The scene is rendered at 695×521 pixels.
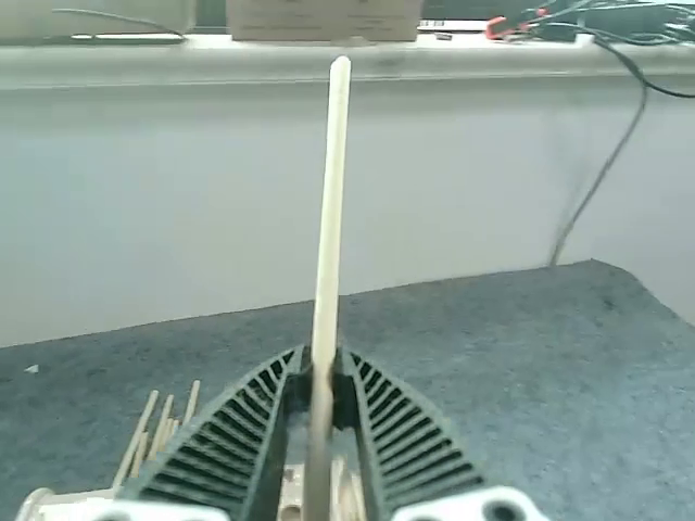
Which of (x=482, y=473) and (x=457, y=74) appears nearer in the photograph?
(x=482, y=473)

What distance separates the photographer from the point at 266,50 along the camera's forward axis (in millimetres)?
434

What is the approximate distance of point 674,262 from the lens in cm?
73.4

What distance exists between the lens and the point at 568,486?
1.126 ft

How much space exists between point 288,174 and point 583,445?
0.36m

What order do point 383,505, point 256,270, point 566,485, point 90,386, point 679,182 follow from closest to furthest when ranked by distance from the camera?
point 383,505
point 566,485
point 90,386
point 256,270
point 679,182

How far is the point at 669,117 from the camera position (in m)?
0.61

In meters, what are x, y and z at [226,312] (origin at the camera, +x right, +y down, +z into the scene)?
(-0.147, 0.056, 0.542)

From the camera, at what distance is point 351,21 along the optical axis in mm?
479

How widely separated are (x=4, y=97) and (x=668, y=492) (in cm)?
58.9

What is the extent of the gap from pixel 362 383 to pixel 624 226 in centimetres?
67.1

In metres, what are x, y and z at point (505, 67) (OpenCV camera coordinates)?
(0.151, -0.200, 0.509)

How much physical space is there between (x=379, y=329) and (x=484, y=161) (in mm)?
228

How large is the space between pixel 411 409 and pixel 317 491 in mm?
35

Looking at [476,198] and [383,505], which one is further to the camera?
[476,198]

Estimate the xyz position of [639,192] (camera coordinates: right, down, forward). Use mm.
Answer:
(371, -91, 652)

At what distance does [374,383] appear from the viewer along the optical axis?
0.12 m

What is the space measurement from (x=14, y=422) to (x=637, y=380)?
0.54 m

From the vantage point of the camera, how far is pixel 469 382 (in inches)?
17.35

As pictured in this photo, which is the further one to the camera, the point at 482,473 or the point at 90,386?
the point at 90,386

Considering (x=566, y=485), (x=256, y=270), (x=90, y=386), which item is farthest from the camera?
(x=256, y=270)

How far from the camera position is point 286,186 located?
1.654ft

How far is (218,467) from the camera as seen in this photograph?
8.7cm
